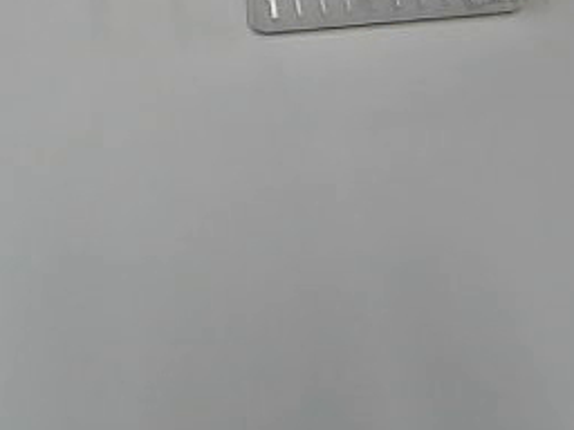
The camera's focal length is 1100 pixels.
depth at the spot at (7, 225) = 414 millimeters.
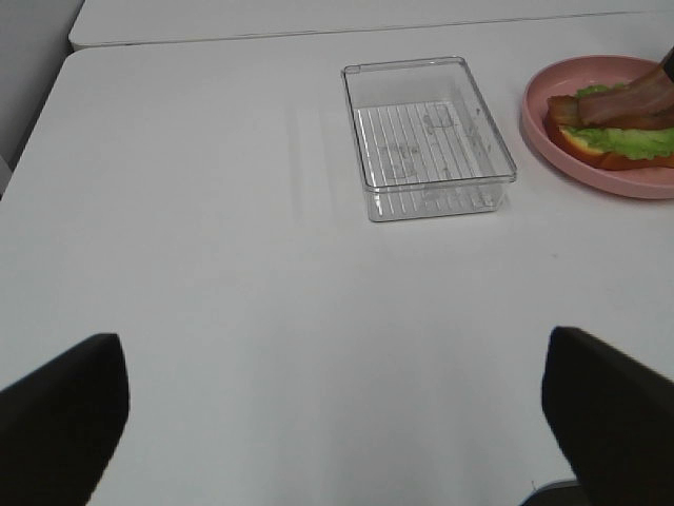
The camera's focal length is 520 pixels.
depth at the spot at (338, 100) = 601 millimeters.
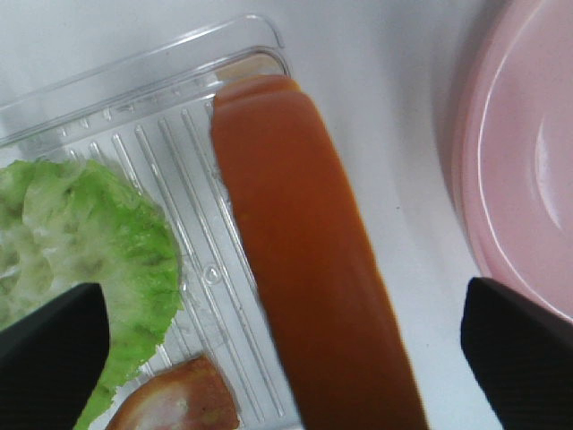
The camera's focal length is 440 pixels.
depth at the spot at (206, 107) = 197 millimeters.
